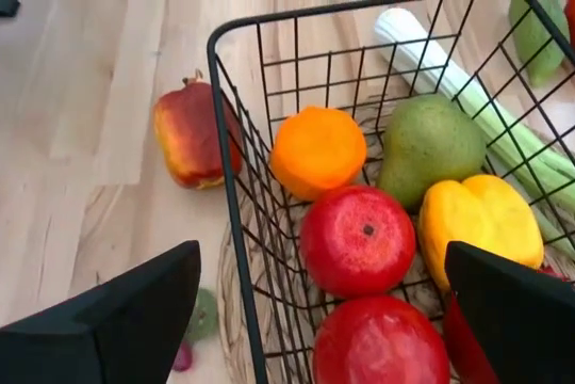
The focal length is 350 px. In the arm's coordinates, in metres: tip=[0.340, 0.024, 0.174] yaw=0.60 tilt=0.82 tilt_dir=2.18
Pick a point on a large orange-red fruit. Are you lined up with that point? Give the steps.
Large orange-red fruit: pixel (185, 127)
Going straight down, the gripper lands at: (310, 319)
Error right in the picture: about -0.096 m
Error up in the picture: about 0.134 m
Picture right, in the arm's axes = (cos(yaw), sin(yaw)) = (cos(0.60), sin(0.60)) = (0.825, 0.565)
Picture up, in the arm's axes = (-sin(yaw), cos(yaw)) = (-0.565, 0.825)
Move = error right * picture right + error up * picture up = -0.096 * (0.825, 0.565) + 0.134 * (-0.565, 0.825) = (-0.155, 0.056) m
Target = tip + move = (0.340, 0.024) + (-0.155, 0.056) = (0.185, 0.080) m
Length of the move = sqrt((-0.155)^2 + 0.056^2) = 0.165 m
Lined up (within 0.02 m)? 0.165 >= 0.02, so no
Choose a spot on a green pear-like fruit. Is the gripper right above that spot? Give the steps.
Green pear-like fruit: pixel (433, 143)
Going straight down, the gripper lands at: (310, 319)
Error right in the picture: about 0.090 m
Error up in the picture: about 0.113 m
Picture right, in the arm's axes = (cos(yaw), sin(yaw)) = (cos(0.60), sin(0.60)) = (0.825, 0.565)
Picture up, in the arm's axes = (-sin(yaw), cos(yaw)) = (-0.565, 0.825)
Move = error right * picture right + error up * picture up = 0.090 * (0.825, 0.565) + 0.113 * (-0.565, 0.825) = (0.010, 0.144) m
Target = tip + move = (0.340, 0.024) + (0.010, 0.144) = (0.350, 0.168) m
Length of the move = sqrt(0.010^2 + 0.144^2) = 0.144 m
Lined up (within 0.02 m)? 0.144 >= 0.02, so no
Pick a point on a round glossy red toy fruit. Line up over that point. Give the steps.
Round glossy red toy fruit: pixel (358, 243)
Going straight down, the gripper lands at: (310, 319)
Error right in the picture: about 0.028 m
Error up in the picture: about 0.035 m
Picture right, in the arm's axes = (cos(yaw), sin(yaw)) = (cos(0.60), sin(0.60)) = (0.825, 0.565)
Picture up, in the arm's axes = (-sin(yaw), cos(yaw)) = (-0.565, 0.825)
Move = error right * picture right + error up * picture up = 0.028 * (0.825, 0.565) + 0.035 * (-0.565, 0.825) = (0.003, 0.045) m
Target = tip + move = (0.340, 0.024) + (0.003, 0.045) = (0.343, 0.069) m
Length of the move = sqrt(0.003^2 + 0.045^2) = 0.045 m
Lined up to begin with (within 0.02 m)? 0.045 >= 0.02, so no
